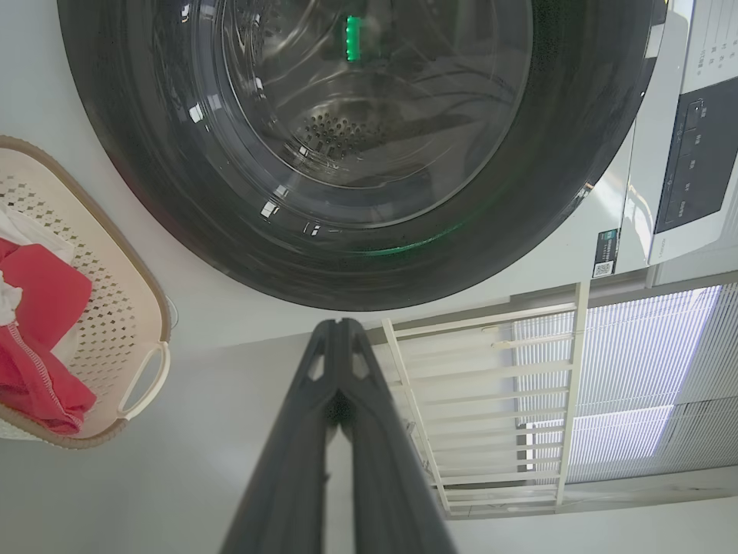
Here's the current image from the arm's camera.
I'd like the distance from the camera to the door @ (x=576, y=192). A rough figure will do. 36 cm
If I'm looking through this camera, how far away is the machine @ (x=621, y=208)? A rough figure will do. 42 cm
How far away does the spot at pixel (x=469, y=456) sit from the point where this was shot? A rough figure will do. 231 cm
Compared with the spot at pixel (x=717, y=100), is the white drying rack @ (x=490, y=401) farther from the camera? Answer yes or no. Yes
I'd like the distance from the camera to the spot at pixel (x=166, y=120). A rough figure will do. 33 cm
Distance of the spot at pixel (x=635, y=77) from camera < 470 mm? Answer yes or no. Yes
